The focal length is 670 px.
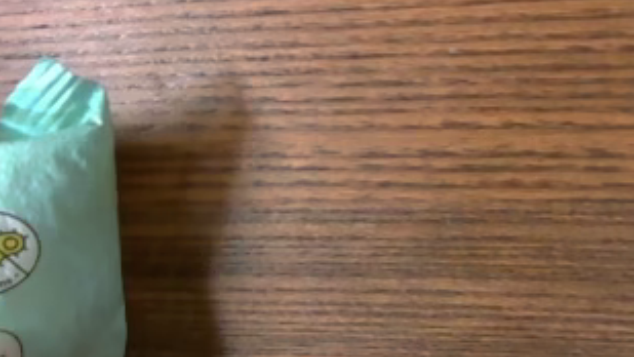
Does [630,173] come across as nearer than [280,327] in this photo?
Yes

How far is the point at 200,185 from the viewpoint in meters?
0.141

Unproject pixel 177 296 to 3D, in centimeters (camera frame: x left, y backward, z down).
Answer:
(2.8, -14.5, 2.4)

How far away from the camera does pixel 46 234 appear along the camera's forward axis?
12.3 cm

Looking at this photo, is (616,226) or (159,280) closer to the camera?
(616,226)

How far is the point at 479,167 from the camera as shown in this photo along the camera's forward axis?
12.4 cm

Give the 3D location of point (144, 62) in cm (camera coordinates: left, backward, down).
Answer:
(3.4, -14.3, -2.3)

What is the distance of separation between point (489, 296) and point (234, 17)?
7.4cm

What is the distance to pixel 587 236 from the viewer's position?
11.8cm

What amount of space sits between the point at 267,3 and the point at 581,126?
6.5 centimetres

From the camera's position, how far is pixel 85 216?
0.128m

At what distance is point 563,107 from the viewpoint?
0.118 metres

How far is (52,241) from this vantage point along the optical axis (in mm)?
124

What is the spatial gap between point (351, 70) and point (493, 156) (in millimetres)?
32

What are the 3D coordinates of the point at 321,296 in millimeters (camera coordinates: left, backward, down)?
(-1, -135, 24)

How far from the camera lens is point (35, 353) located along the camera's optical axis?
126 mm

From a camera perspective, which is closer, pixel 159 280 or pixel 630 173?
pixel 630 173

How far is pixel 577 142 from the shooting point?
0.386ft

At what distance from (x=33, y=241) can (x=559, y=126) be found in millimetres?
94

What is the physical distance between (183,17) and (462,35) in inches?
2.20

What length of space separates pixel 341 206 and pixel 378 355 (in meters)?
0.031
